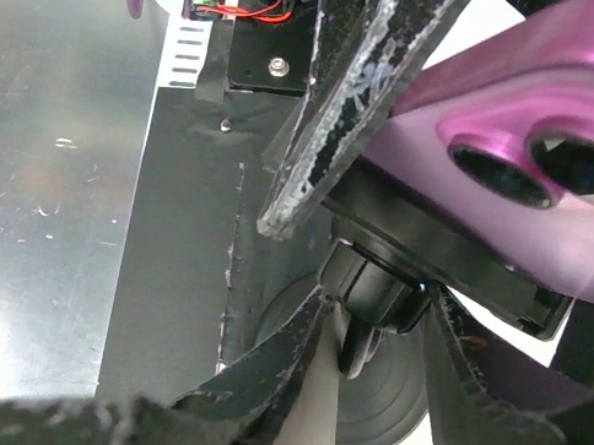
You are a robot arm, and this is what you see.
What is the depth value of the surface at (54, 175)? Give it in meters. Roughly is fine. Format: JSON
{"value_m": 0.36}
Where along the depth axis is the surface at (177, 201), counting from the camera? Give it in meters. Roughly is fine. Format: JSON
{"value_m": 0.35}
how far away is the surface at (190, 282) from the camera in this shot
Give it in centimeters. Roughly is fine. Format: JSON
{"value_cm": 34}
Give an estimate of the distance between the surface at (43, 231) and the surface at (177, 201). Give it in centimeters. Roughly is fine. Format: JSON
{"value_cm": 8}
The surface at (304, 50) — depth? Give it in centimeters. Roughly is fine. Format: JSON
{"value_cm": 38}
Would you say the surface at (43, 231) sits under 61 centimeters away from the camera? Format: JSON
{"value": true}
